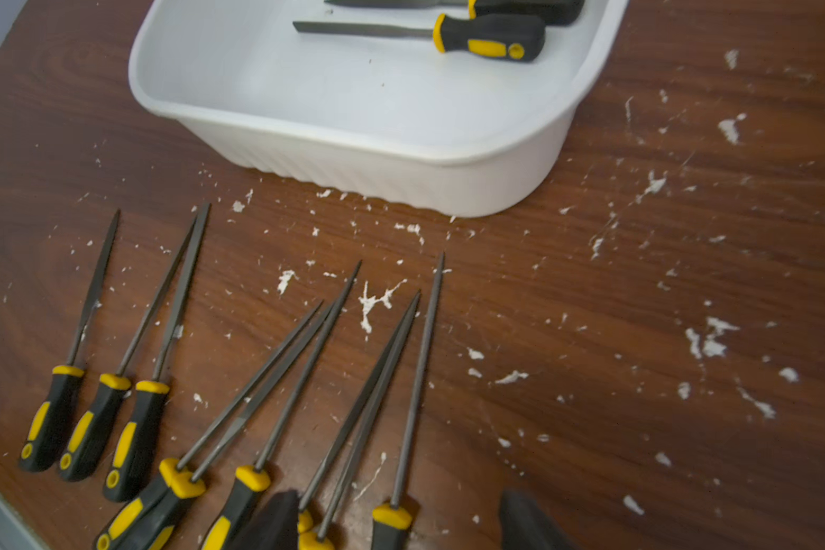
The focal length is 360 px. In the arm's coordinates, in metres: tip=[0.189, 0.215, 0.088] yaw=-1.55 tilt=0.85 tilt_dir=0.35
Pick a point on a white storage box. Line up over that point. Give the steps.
White storage box: at (379, 118)
Spot straight below the gripper: (438, 483)
Gap right in the image ~ -0.027 m
Gap up in the image ~ 0.196 m
Image right, in the arm's axes = (cos(yaw), sin(yaw)) = (cos(-1.55), sin(-1.55)) = (0.021, -1.000)
Image up, in the arm's axes = (-sin(yaw), cos(yaw)) = (1.000, 0.021)
Move = gap right * image right + gap up * image up = -0.027 * (0.021, -1.000) + 0.196 * (1.000, 0.021) = (0.195, 0.031) m
Target = tip + move = (0.189, 0.215) + (0.195, 0.031) = (0.384, 0.246) m
Distance to move = sqrt(0.195**2 + 0.031**2) = 0.197 m
Lined up to begin with (within 0.02 m)? 0.197 >= 0.02, so no
